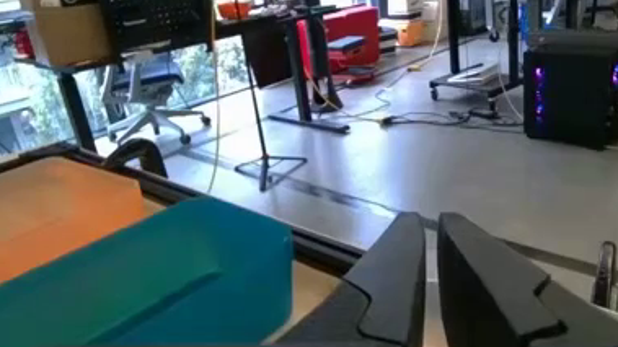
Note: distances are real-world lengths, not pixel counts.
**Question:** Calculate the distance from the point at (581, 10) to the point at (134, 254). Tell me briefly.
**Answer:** Looks like 3.46 meters.

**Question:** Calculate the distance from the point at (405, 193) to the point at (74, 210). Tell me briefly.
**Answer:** Looks like 2.05 meters.

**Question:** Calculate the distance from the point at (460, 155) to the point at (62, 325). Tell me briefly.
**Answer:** Looks like 2.67 meters.

